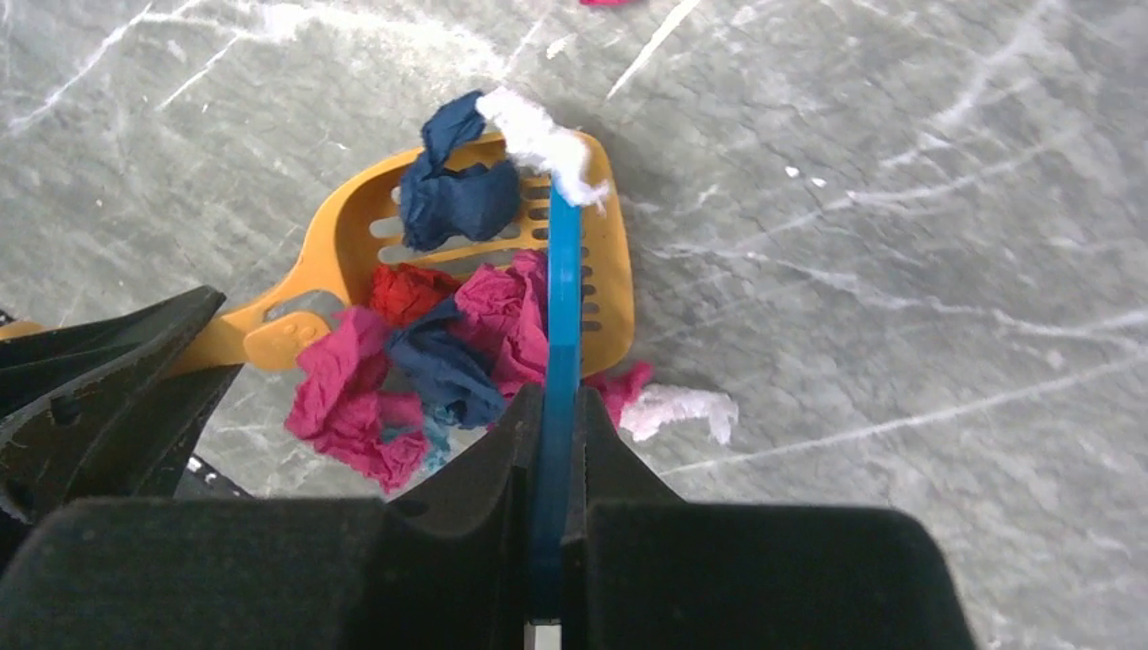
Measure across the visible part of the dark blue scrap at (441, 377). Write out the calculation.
True span ≈ 2.2 cm
Endpoints: (418, 392), (478, 355)
Span in the image = sqrt((478 - 418)^2 + (392 - 355)^2) = 70 px
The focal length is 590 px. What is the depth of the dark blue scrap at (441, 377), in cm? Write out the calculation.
Depth = focal length * true span / span in the image = 590 * 2.2 / 70 = 18.5 cm
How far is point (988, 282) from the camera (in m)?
0.22
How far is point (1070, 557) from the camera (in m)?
0.27
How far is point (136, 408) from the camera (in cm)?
19.3
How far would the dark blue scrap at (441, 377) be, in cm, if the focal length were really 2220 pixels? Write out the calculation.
Depth = focal length * true span / span in the image = 2220 * 2.2 / 70 = 69.8 cm
